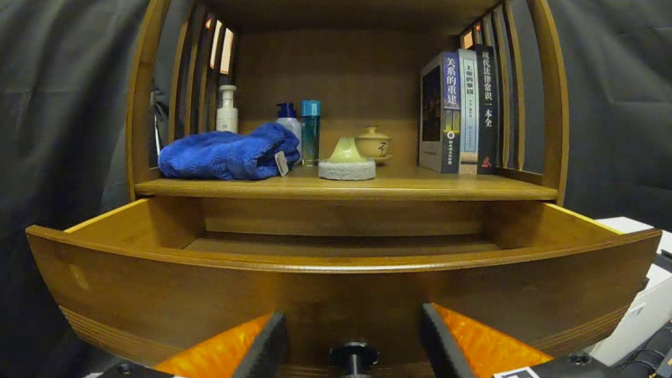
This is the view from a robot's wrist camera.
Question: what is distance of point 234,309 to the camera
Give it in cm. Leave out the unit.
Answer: 13.8

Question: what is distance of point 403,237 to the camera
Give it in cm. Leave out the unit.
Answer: 47.1

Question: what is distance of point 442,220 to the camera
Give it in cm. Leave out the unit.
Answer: 46.9

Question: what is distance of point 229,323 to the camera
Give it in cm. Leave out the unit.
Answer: 13.9

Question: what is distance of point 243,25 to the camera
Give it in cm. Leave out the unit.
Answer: 56.0

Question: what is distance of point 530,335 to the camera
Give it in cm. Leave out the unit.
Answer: 14.1

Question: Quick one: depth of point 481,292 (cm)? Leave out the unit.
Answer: 13.6

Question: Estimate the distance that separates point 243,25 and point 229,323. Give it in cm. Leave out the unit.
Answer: 68.6

